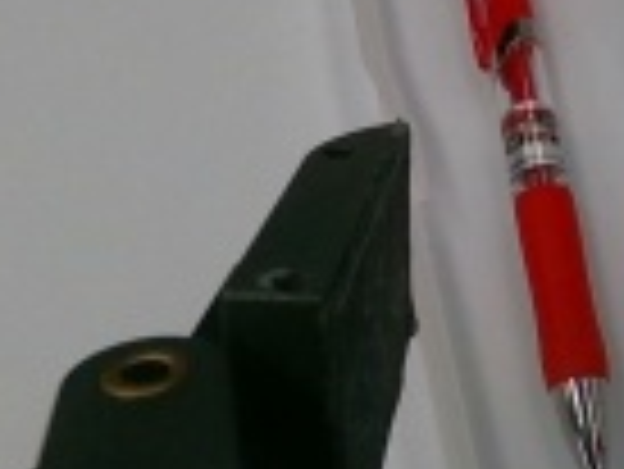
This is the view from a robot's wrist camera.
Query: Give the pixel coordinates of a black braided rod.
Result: Not found.
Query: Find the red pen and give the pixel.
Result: x=535, y=157
